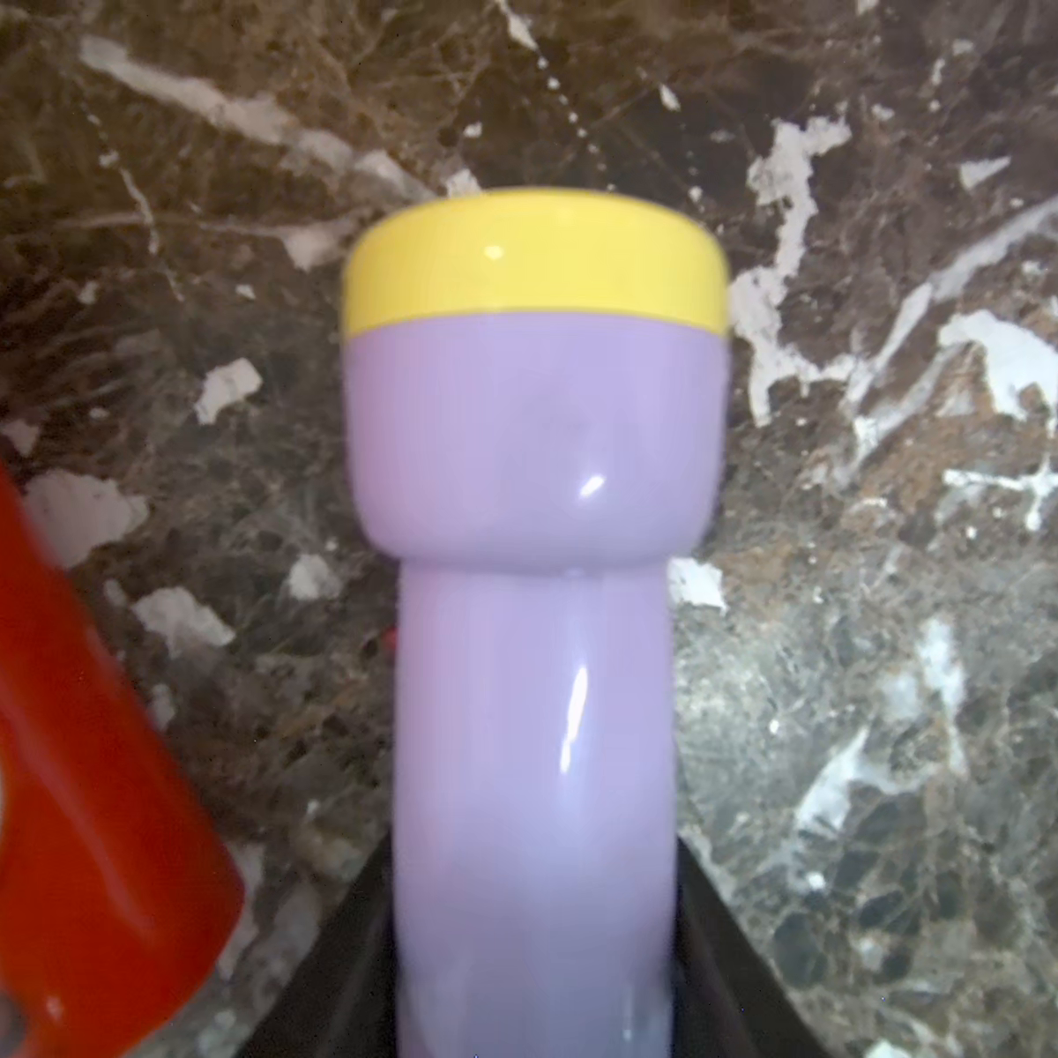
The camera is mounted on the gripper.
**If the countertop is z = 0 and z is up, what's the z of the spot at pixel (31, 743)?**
About 0.9 in.

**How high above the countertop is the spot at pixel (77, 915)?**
About 1.0 in.

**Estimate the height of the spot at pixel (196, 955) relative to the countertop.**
About 0.7 in.

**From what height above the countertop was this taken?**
About 3.8 in.

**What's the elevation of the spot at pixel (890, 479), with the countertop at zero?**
About 0.0 in.

